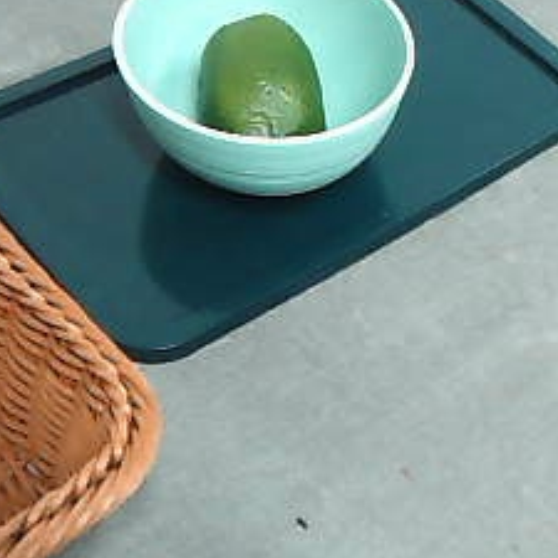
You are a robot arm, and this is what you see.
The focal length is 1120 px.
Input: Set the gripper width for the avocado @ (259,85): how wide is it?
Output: The avocado @ (259,85): about 4.8 cm.
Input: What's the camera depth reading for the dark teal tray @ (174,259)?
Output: Depth: 45.8 cm.
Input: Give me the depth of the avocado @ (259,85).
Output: Depth: 45.9 cm.
